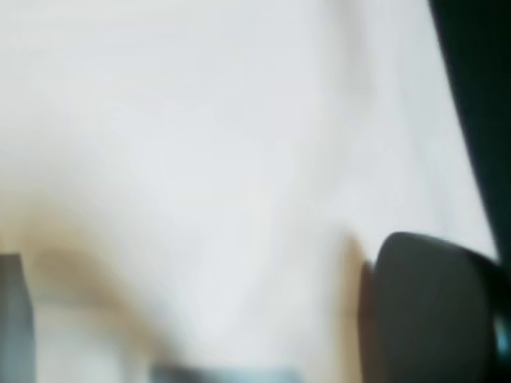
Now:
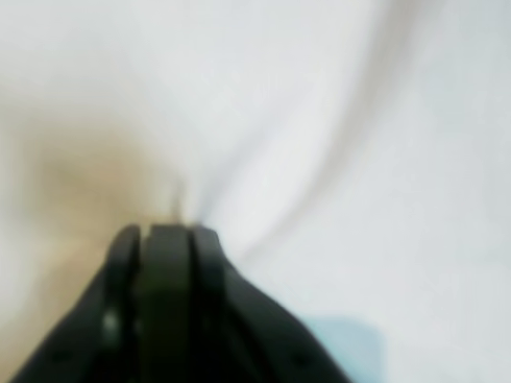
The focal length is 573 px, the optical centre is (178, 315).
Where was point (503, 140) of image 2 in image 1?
[167, 181]
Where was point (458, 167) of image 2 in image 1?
[136, 203]
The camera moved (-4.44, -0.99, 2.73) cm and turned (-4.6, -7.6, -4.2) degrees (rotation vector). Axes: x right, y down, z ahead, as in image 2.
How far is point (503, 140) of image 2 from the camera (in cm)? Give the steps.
In image 1: (167, 181)
Lens distortion: small
Corrected for the turn = (167, 181) rotated by (4.6, 7.6, 4.2) degrees = (256, 133)
Shift in x = 256 - 503 = -247 px
Pixels from centre = 256 - 178 = 78 px
Depth = (focal length * move right - pixels from centre * move ahead) / shift = (573 * (-4.44) - 78 * 2.73) / (-247) = (-2544.12 - 212.94) / (-247) = -2757.06 / (-247) = 11.2 cm
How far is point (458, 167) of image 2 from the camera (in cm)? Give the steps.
In image 1: (136, 203)
Lens distortion: small
Corrected for the turn = (136, 203) rotated by (4.6, 7.6, 4.2) degrees = (222, 154)
Shift in x = 222 - 458 = -236 px
Pixels from centre = 222 - 178 = 44 px
Depth = (focal length * move right - pixels from centre * move ahead) / shift = (573 * (-4.44) - 44 * 2.73) / (-236) = (-2544.12 - 120.12) / (-236) = -2664.24 / (-236) = 11.3 cm
